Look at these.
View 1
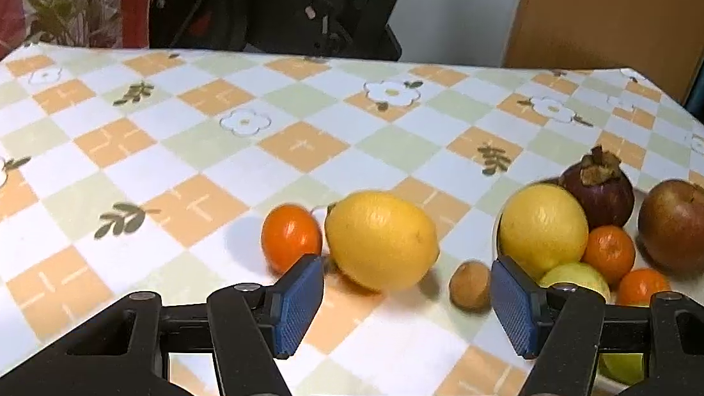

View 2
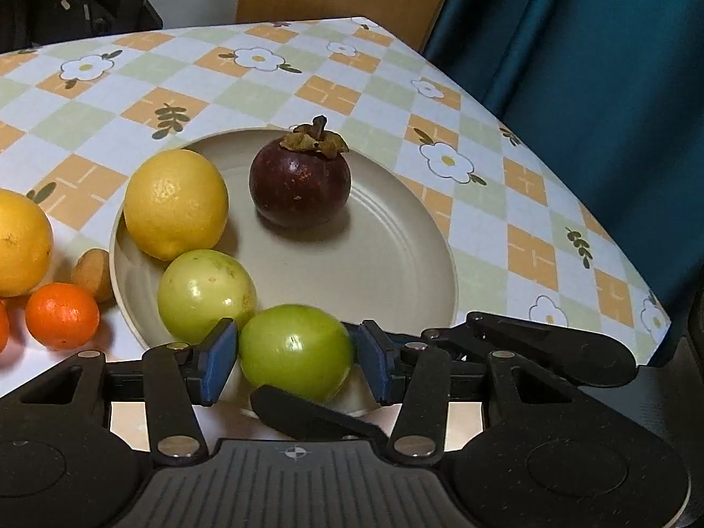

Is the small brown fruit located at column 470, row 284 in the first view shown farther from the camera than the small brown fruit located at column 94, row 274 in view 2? Yes
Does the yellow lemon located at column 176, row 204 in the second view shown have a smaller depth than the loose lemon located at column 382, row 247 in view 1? Yes
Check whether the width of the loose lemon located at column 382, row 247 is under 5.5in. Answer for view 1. Yes
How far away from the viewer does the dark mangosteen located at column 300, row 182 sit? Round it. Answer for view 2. 8in
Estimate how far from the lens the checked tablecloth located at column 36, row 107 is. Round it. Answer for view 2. 11in
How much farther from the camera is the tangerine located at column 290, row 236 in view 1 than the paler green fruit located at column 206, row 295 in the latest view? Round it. 3in
